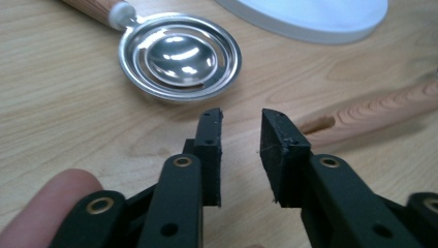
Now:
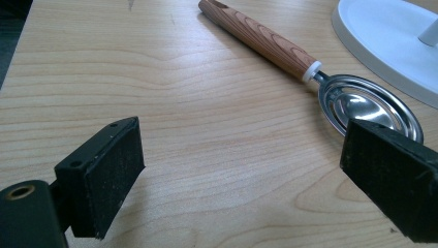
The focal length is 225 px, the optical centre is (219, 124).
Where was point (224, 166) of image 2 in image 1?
out of view
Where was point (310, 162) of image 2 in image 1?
[105, 123]
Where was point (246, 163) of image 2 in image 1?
[13, 140]
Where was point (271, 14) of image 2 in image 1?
out of view
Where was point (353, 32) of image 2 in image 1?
out of view
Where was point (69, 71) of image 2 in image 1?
out of view
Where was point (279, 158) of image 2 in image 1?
[63, 125]
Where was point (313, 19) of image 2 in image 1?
out of view
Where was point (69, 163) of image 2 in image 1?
on the gripper
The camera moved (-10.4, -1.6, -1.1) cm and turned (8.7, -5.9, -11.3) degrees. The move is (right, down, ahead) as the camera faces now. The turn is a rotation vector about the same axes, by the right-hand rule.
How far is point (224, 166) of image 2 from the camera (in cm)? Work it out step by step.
Match in image 1: out of view, so can't triangulate
Estimated depth ≈ 12.3 cm
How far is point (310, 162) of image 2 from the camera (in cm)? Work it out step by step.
Match in image 1: (105, 123)
Lens distortion: small
Corrected for the turn = (105, 123) rotated by (-8.7, 5.9, 11.3) degrees = (131, 137)
Parallax in x = 131 - 310 = -179 px
Pixels from centre = 131 - 219 = -88 px
Depth = (focal length × move right - pixels from centre × move ahead) / parallax = (225 × (-10.4) - (-88) × (-1.1)) / (-179) = (-2340 - 96.8) / (-179) = -2436.8 / (-179) = 13.6 cm
